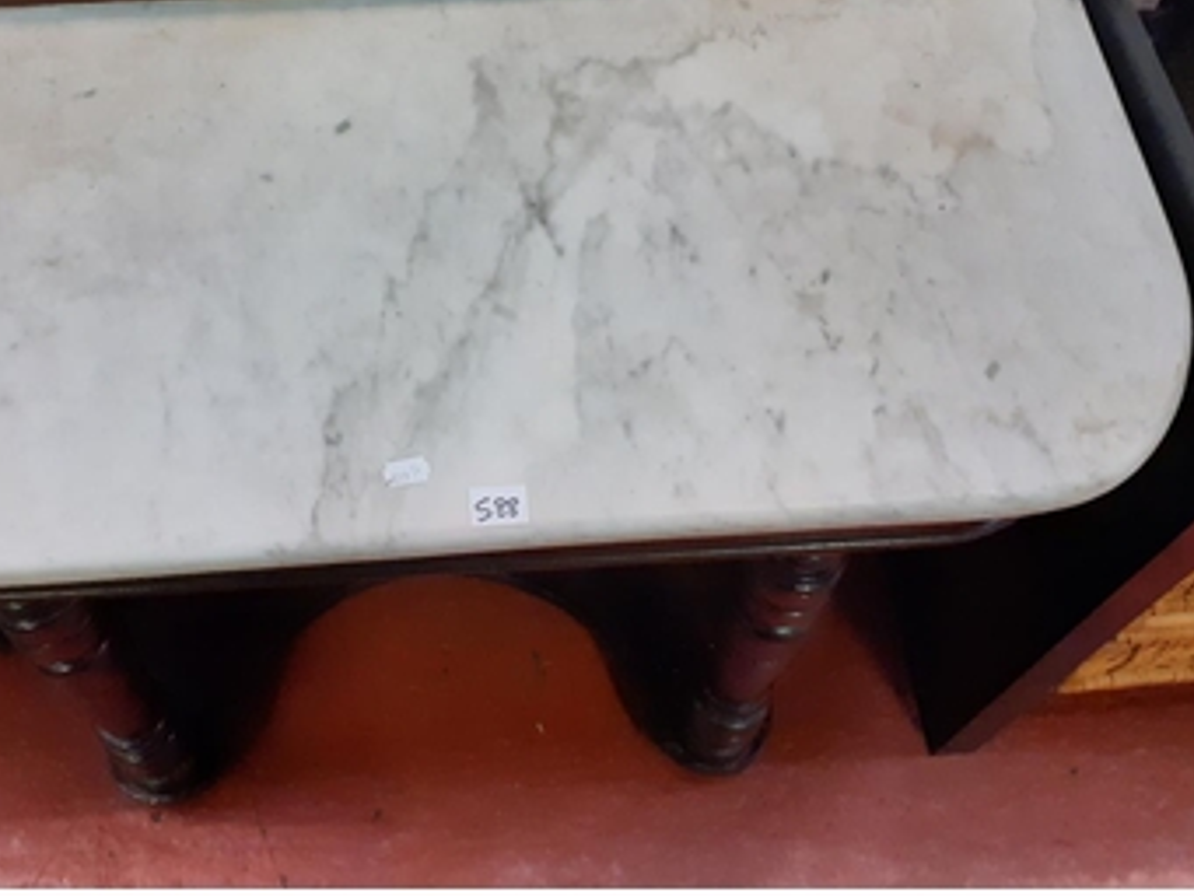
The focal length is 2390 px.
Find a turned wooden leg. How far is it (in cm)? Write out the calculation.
Position in the image: (103, 694)
Edge pixels: (26, 600), (183, 792)
Apparent span = sqrt((183 - 26)^2 + (792 - 600)^2) = 248 px
Real span: about 18.6 cm
Depth = focal length * real span / apparent span = 2390 * 18.6 / 248 = 179.2 cm
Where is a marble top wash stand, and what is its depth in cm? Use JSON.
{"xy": [418, 257], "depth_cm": 156.0}
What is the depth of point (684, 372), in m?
1.519
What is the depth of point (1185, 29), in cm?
164.5
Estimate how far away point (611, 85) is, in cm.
163.7
